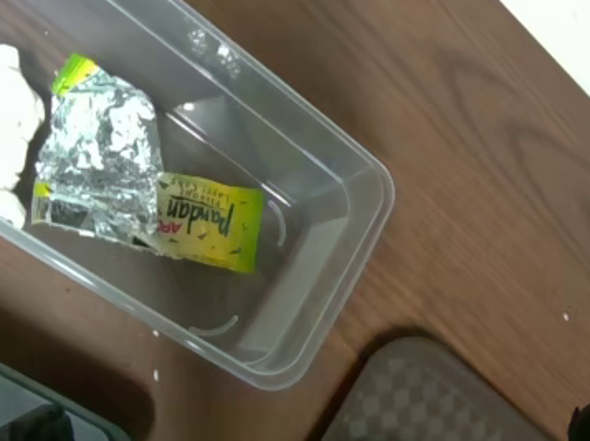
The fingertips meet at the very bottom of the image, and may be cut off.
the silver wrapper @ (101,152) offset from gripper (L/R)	left by 11.8 cm
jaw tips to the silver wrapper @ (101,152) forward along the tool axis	21.1 cm
